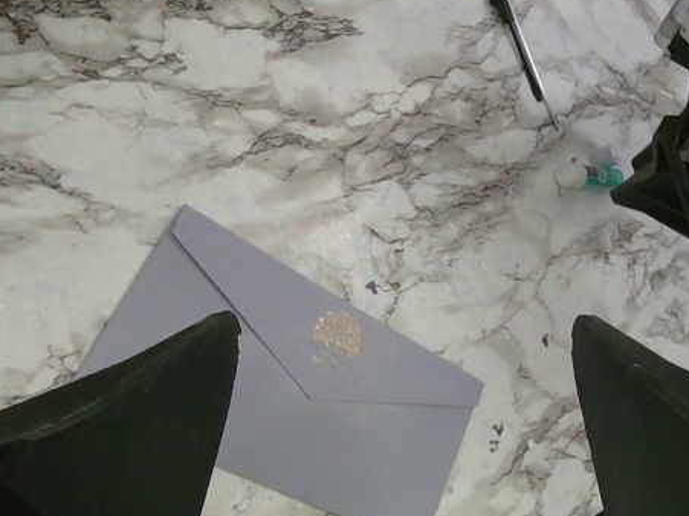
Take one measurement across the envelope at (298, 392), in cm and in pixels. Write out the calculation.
Actual size ~ 22.1 cm
Edge pixels: (128, 291), (447, 482)
Size in pixels = sqrt((447 - 128)**2 + (482 - 291)**2) = 372 px
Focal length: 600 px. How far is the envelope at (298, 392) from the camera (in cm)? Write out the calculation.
Distance from the camera = focal length * actual size / size in pixels = 600 * 22.1 / 372 = 35.6 cm
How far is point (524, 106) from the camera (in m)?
0.481
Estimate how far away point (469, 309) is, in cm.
41.6
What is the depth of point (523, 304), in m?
0.446
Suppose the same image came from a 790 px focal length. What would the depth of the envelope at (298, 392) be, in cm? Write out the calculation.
Distance from the camera = focal length * actual size / size in pixels = 790 * 22.1 / 372 = 46.9 cm
